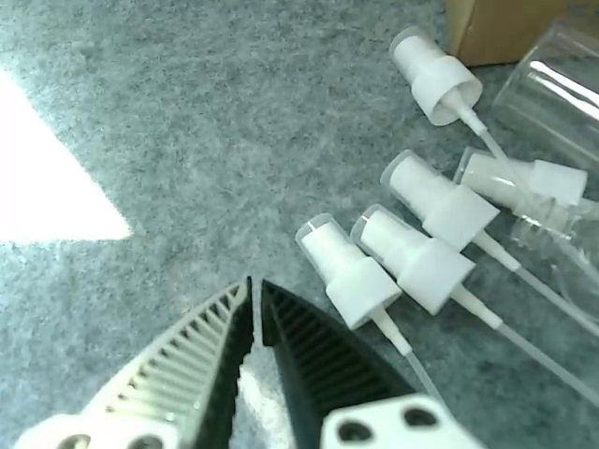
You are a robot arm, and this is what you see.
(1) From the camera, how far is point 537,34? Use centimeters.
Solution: 15.4
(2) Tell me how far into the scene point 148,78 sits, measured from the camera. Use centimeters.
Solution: 19.1
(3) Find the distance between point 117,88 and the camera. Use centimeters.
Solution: 19.3
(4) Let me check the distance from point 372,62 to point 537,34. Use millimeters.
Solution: 60
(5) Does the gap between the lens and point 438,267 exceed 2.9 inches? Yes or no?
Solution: Yes.
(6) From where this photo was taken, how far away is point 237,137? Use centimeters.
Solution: 17.4
